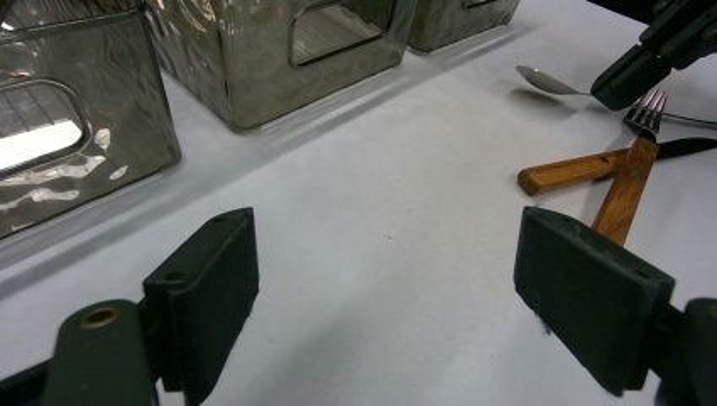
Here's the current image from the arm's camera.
Which of these is closer to the viewer: the surface at (670, 252) or the surface at (217, 313)? Tell me briefly.

the surface at (217, 313)

Can you tell how far the surface at (251, 356) is from the camera? No need to be exact. Tell me briefly.

The depth is 13 cm.

How far is the surface at (251, 356) from the surface at (34, 313)? No need to be exact. Tell me briefly.

Roughly 8 cm in a straight line.

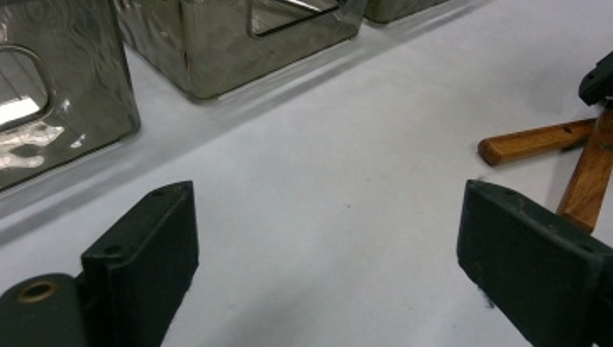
Which of these is closer to the viewer: the surface at (444, 2) or the surface at (334, 190)? Tell me briefly.

the surface at (334, 190)

Can you tell how far the surface at (403, 183) is from the camera? No need to be exact. Tell me briefly.

The depth is 19 cm.

How far is the surface at (334, 190) from the surface at (444, 2)? No need to be exact. Tell me briefly.

Roughly 27 cm in a straight line.

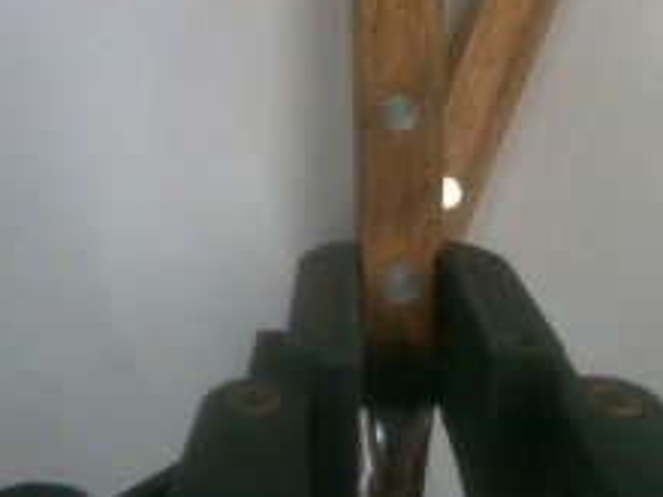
Which of these is closer to the viewer: the surface at (450, 22) or the surface at (628, 399)? Tell me briefly.

the surface at (628, 399)

Can you tell how far the surface at (339, 185) is from the camera? No need to be exact. Tell me briefly.

The depth is 13 cm.

How far is the surface at (628, 399) from the surface at (149, 441)? No need to be exact. Tell me briefly.

Roughly 9 cm in a straight line.

